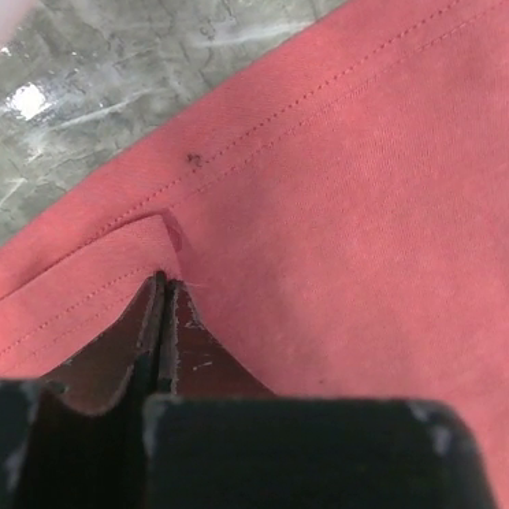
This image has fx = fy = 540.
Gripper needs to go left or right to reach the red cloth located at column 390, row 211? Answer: Compared with the jaws, the red cloth located at column 390, row 211 is off to the right.
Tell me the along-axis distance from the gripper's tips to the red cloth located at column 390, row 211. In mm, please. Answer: In the gripper's forward direction, the gap from the tips to the red cloth located at column 390, row 211 measures 21 mm.
